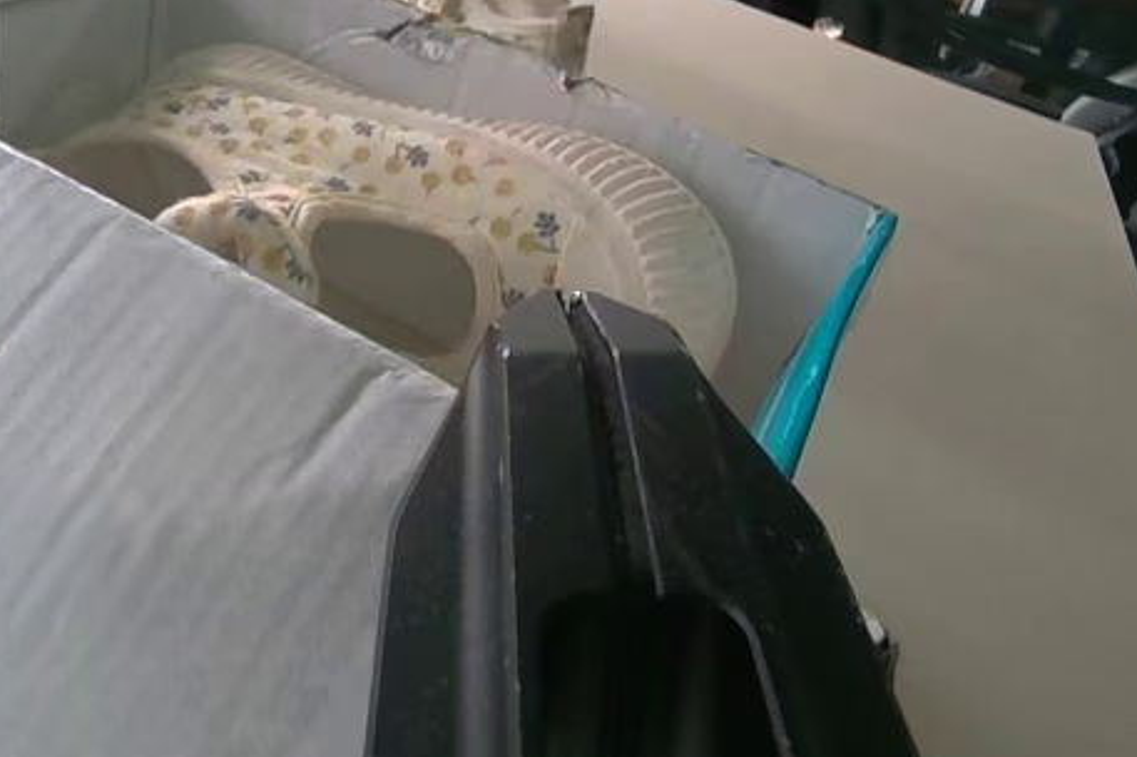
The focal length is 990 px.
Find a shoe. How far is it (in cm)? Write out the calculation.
Position in the image: (406, 220)
Opposite edges: (73, 139), (732, 315)
Span in the image = √((732 - 73)² + (315 - 139)²) = 682 px
Actual span ≈ 18.4 cm
Distance from the camera = focal length × actual span / span in the image = 990 × 18.4 / 682 = 26.7 cm
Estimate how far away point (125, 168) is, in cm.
27.2
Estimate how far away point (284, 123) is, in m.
0.272
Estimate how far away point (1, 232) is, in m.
0.139
